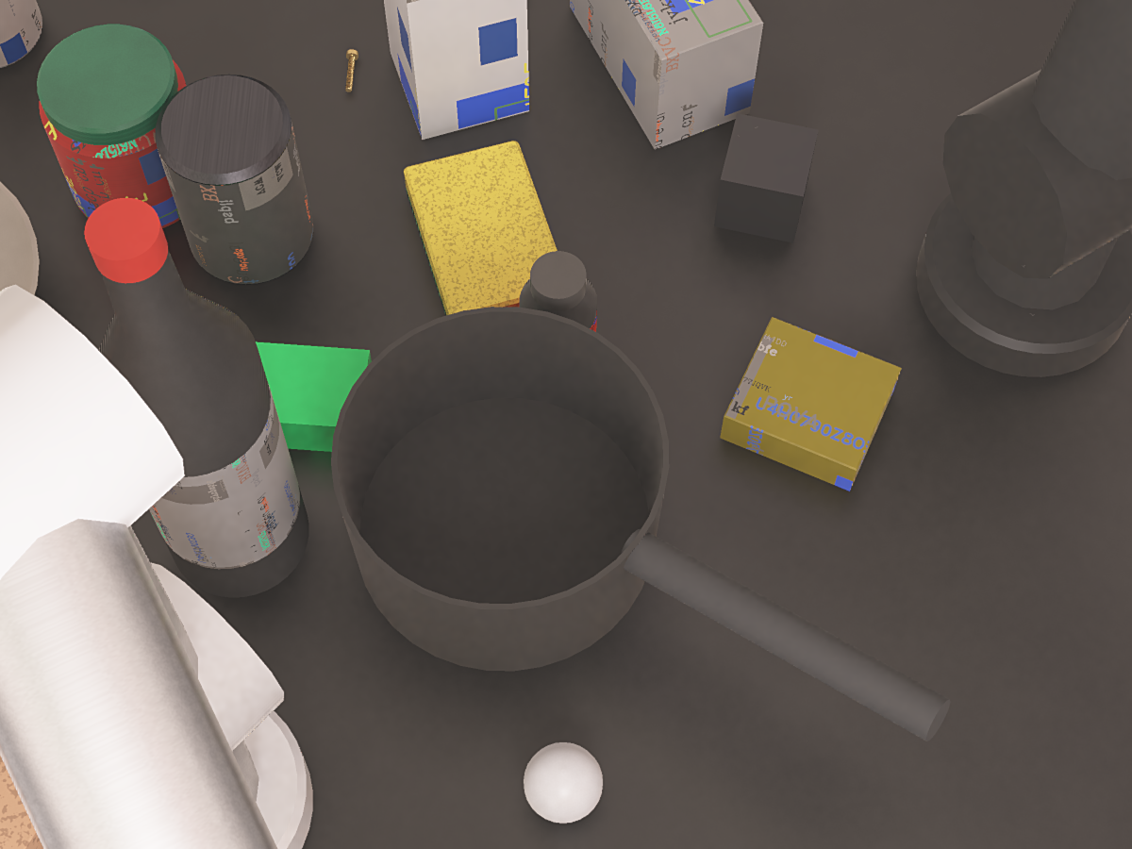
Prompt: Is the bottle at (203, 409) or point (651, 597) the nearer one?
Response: bottle at (203, 409)

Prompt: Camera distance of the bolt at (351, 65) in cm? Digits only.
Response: 113.3

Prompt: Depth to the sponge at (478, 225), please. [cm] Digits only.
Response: 105.6

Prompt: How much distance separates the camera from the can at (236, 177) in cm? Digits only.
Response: 97.0

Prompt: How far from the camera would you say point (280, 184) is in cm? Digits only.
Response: 99.6

